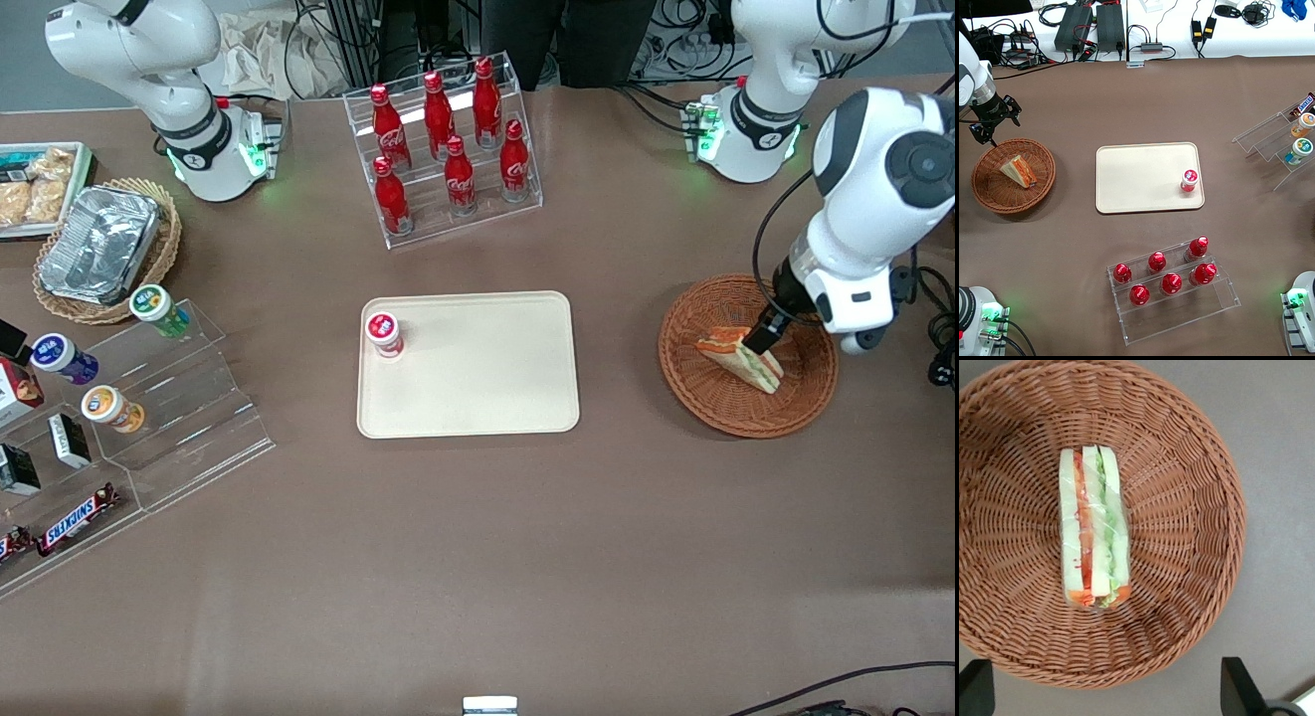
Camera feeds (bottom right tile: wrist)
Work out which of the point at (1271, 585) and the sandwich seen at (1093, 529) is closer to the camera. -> sandwich seen at (1093, 529)
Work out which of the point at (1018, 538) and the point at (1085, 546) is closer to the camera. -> point at (1085, 546)
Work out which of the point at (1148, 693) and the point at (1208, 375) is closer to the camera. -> point at (1208, 375)
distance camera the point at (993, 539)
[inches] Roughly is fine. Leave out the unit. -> 15
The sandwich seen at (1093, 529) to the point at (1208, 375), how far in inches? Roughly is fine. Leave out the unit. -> 7
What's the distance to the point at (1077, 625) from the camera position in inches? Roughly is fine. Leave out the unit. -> 16
